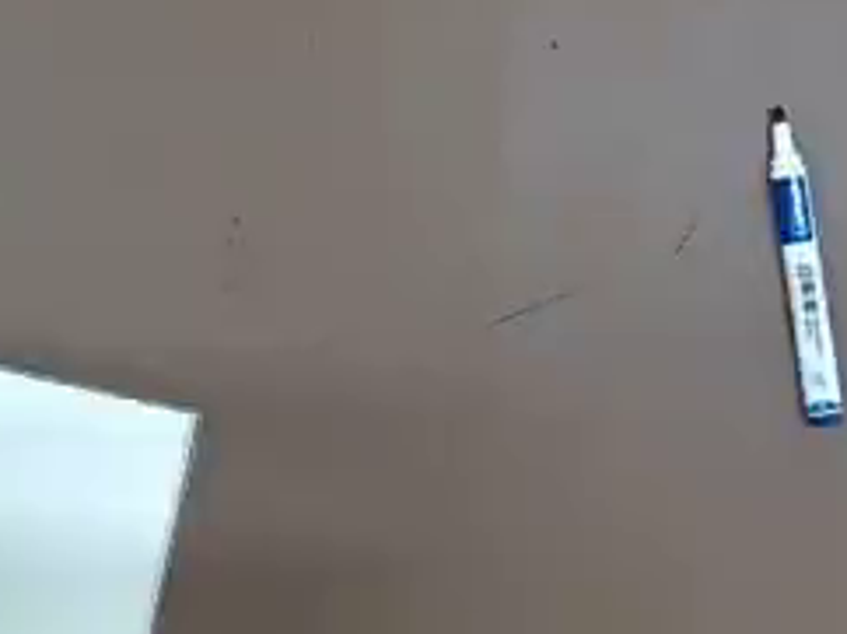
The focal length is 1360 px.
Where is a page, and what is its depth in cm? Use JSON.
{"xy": [8, 523], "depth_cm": 57.8}
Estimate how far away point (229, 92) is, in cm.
57.6
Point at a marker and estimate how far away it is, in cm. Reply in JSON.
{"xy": [785, 173], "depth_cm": 57.6}
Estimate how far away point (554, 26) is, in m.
0.58
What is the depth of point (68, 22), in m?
0.57
